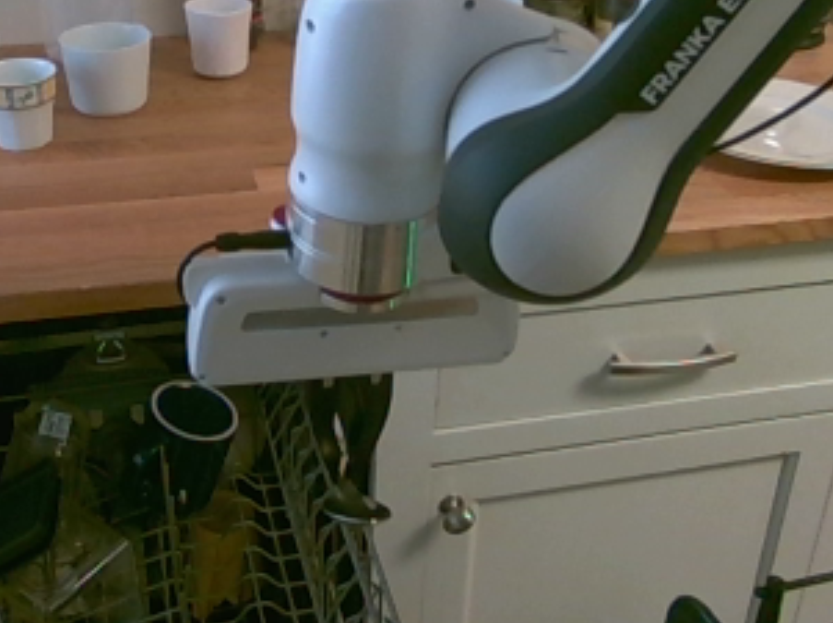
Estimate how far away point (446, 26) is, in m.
0.554
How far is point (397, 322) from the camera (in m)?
0.656
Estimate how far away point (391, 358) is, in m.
0.668
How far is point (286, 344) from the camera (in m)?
0.652
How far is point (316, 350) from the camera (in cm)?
65.7
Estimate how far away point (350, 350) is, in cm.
66.1
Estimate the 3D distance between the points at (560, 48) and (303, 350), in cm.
23.3
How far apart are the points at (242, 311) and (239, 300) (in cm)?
1.0
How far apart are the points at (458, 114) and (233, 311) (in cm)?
18.2
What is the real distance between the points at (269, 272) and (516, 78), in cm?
18.7
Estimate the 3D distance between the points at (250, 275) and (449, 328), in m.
0.129
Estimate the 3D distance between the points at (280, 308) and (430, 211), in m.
0.106
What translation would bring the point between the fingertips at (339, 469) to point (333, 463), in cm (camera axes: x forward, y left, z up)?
-1.8, 0.5, 0.8
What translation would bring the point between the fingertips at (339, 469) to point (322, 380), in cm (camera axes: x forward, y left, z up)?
-5.2, 1.3, 6.8
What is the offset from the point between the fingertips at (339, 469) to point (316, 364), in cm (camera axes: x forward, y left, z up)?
-6.9, 1.7, 8.1
